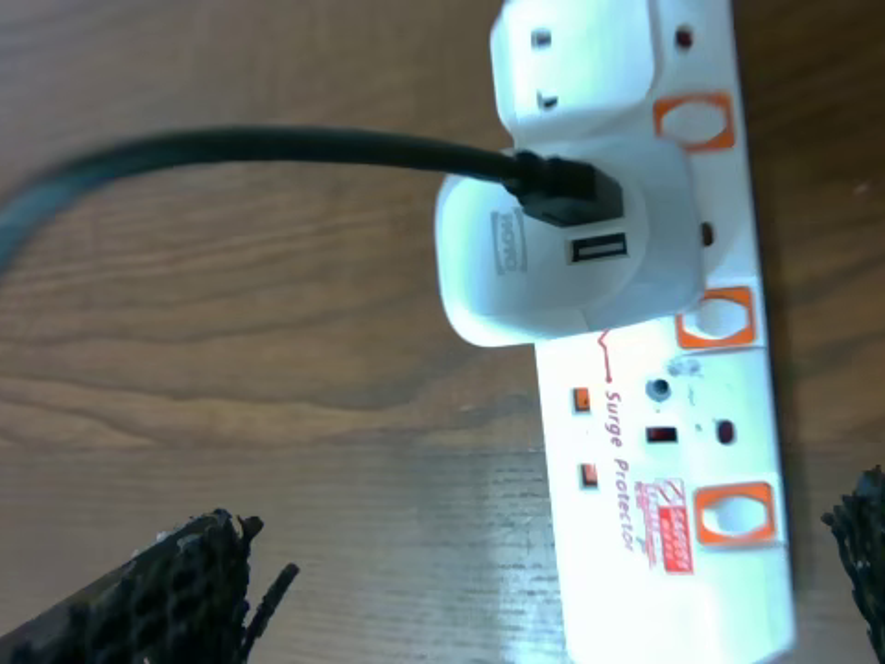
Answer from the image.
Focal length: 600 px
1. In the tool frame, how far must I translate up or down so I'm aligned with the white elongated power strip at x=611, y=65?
up by 6.9 cm
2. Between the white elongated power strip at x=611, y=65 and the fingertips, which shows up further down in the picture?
the fingertips
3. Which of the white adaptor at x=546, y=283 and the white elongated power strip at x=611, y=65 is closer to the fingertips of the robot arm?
the white adaptor
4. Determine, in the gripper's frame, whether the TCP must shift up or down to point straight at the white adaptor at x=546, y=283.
up
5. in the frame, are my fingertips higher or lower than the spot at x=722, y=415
lower
